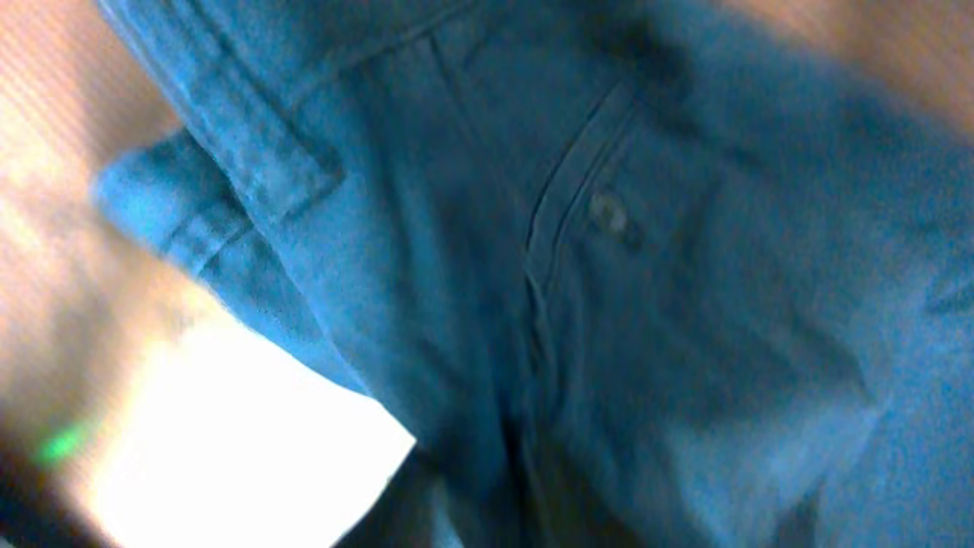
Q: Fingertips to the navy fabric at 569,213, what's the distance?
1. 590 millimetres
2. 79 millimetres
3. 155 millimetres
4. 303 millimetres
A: 3.
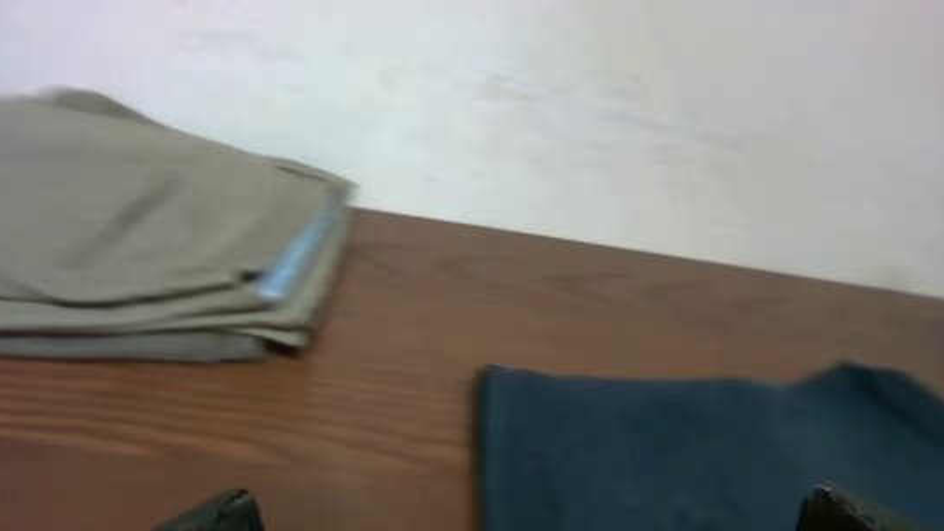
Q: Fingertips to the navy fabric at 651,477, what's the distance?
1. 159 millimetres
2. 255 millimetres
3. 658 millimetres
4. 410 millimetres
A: 2.
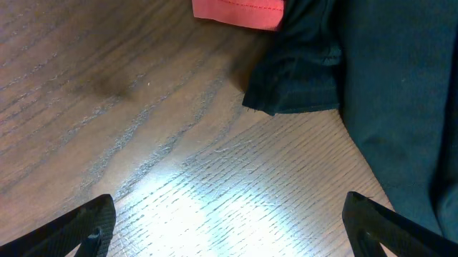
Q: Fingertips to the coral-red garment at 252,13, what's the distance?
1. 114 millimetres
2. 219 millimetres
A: 1.
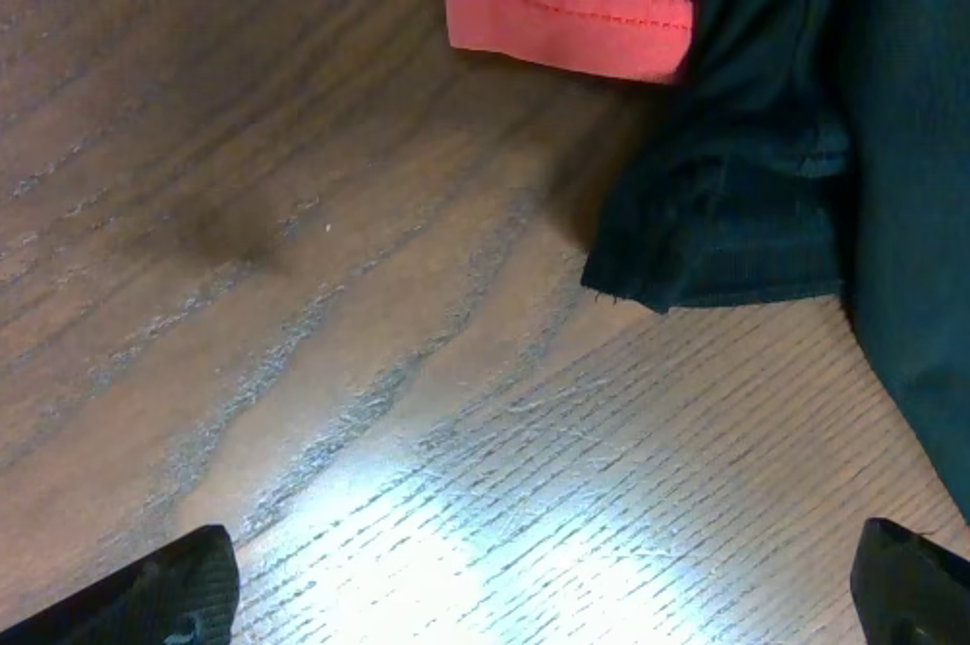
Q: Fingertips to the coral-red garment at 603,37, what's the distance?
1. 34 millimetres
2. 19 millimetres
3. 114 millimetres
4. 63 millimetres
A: 3.
